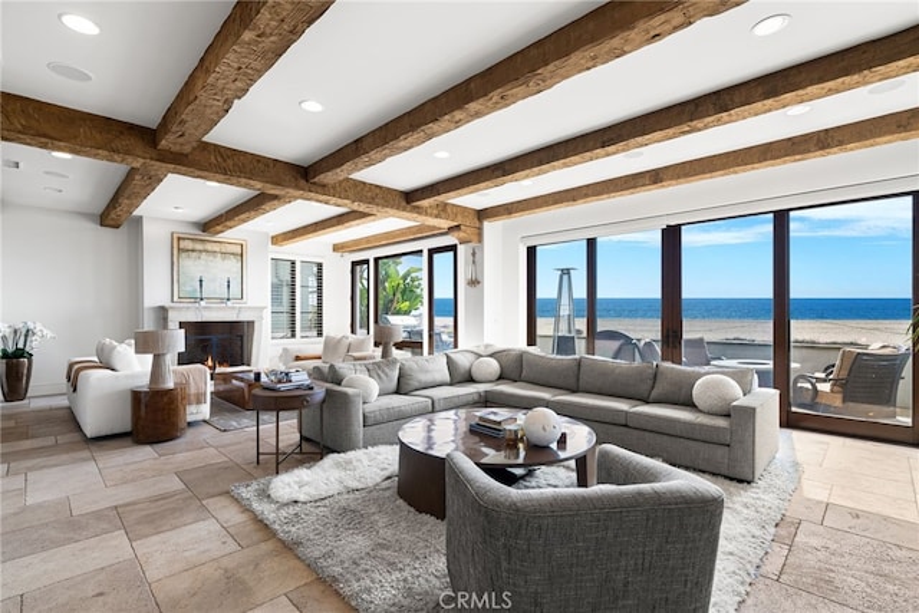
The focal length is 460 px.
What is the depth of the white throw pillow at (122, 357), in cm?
465.6
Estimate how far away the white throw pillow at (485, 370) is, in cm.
523.4
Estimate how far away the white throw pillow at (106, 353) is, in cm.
493.0
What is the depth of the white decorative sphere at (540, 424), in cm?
272.5
